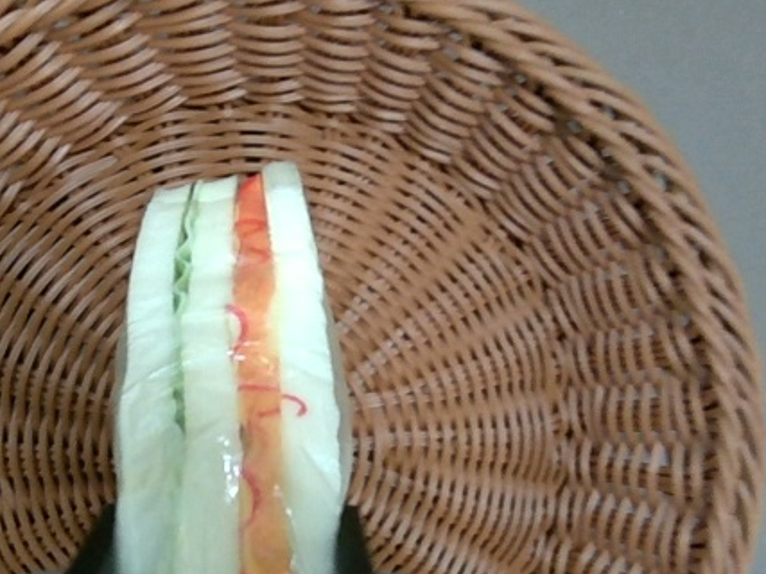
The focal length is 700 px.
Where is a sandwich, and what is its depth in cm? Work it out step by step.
Location: (230, 415)
Edges: (115, 445), (348, 456)
Apparent span = √((348 − 115)² + (456 − 445)²) = 233 px
Physical span ≈ 4.9 cm
Depth = focal length × physical span / apparent span = 700 × 4.9 / 233 = 14.7 cm
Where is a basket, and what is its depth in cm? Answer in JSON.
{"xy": [551, 325], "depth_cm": 23.7}
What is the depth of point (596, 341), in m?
0.228
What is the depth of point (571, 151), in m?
0.205
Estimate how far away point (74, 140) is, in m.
0.215
